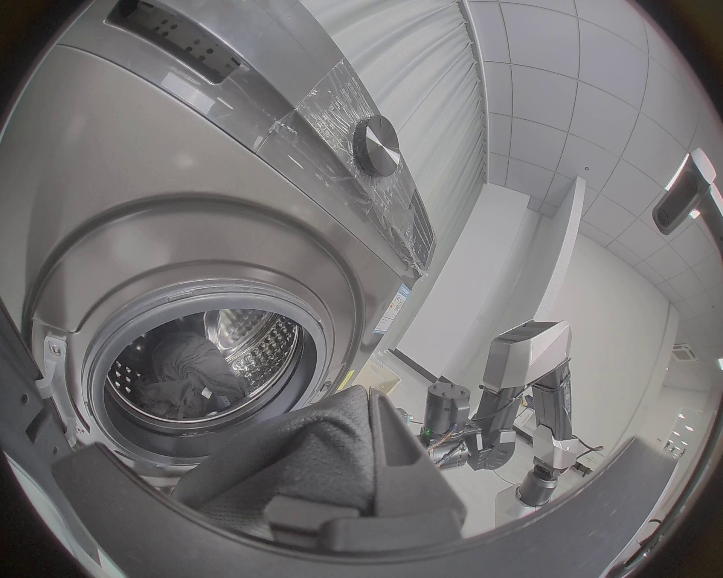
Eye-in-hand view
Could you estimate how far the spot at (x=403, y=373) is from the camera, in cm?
205.8 centimeters
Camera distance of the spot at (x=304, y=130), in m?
0.113 meters
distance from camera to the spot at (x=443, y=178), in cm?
135.4 centimeters
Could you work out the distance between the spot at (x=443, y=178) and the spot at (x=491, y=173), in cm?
161.9 centimeters
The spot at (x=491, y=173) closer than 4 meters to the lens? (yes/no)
yes
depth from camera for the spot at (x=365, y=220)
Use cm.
21.0 centimeters
